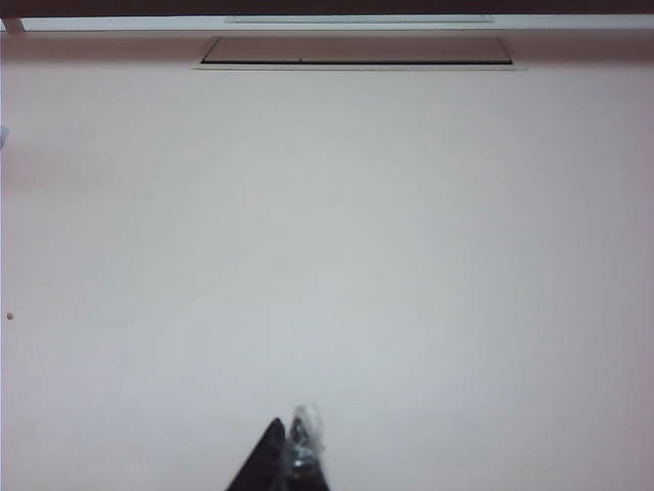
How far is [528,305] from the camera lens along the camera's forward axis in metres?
0.270

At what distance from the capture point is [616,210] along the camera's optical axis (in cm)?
33.6

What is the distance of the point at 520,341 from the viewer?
25.1 centimetres

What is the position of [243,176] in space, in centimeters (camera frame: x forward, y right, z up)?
(37.9, -7.3, 5.5)

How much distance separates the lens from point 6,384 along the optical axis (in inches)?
9.31

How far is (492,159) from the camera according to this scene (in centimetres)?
39.1

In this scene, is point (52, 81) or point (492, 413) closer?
point (492, 413)

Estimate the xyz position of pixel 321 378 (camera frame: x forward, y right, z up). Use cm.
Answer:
(23.6, -0.6, -6.8)

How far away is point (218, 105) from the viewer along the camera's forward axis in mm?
479

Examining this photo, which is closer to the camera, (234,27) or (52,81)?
(52,81)

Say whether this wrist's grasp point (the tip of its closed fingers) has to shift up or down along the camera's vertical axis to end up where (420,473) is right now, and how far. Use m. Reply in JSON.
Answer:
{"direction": "down", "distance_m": 0.061}

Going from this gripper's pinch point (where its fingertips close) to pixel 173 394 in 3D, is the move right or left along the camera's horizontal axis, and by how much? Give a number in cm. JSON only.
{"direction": "left", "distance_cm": 7.0}

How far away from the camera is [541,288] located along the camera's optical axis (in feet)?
0.918

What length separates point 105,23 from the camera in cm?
67.5

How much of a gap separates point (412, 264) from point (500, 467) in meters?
0.129

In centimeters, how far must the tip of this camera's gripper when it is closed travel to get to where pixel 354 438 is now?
12.8

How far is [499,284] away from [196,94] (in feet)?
1.239

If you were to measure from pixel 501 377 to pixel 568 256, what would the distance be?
11.1cm

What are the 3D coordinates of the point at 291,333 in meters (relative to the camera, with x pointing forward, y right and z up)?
(0.258, -0.023, -0.050)

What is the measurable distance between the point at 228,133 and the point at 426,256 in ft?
0.769

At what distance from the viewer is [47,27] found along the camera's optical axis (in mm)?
683

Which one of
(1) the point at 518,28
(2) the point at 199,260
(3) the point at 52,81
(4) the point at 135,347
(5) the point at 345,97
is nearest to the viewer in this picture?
(4) the point at 135,347

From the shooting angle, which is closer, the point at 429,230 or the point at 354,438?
the point at 354,438

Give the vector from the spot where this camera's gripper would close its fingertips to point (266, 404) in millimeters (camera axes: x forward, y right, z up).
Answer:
(130, -23, -40)

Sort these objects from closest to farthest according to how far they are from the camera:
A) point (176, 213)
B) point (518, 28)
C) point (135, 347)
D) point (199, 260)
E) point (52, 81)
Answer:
point (135, 347), point (199, 260), point (176, 213), point (52, 81), point (518, 28)

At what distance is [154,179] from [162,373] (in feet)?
0.626

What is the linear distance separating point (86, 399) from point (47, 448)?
2.6cm
